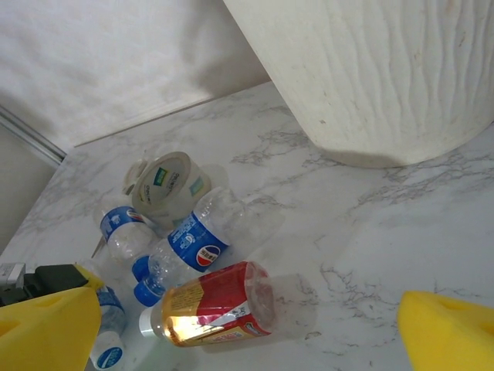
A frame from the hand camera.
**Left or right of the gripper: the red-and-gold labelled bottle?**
Left

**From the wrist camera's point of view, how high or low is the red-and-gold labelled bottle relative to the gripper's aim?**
11.7 centimetres down

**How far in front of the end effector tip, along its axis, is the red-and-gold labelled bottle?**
Approximately 11.3 centimetres

